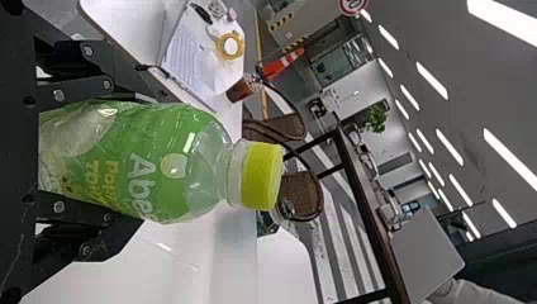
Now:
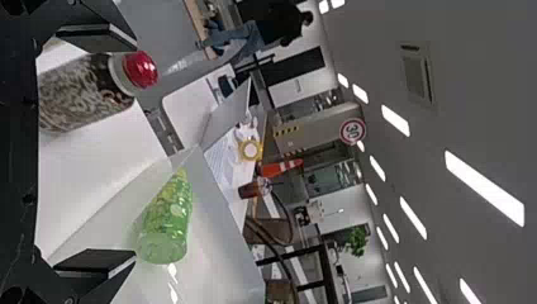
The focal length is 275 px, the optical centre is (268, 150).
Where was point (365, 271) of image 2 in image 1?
[388, 144]
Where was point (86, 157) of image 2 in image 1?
out of view
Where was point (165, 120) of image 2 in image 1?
[96, 29]
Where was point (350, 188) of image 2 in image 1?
[362, 67]
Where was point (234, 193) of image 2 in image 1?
[223, 98]
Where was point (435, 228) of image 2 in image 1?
[454, 86]
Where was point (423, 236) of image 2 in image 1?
[444, 96]
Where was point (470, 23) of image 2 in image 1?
out of view
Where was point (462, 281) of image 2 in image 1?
[486, 131]
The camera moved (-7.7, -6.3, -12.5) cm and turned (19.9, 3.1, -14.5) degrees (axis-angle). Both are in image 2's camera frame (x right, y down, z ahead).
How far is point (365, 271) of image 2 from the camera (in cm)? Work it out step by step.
In image 1: (388, 144)
Lens distortion: small
Corrected for the turn = (388, 144) rotated by (-19.9, -3.1, 14.5) degrees = (364, 272)
Shift in x = 364 - 365 = -1 px, too small to triangulate
Depth by eye ≈ 826.2 cm
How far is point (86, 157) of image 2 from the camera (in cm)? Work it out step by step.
In image 1: out of view, so can't triangulate
Depth by eye ≈ 33.9 cm
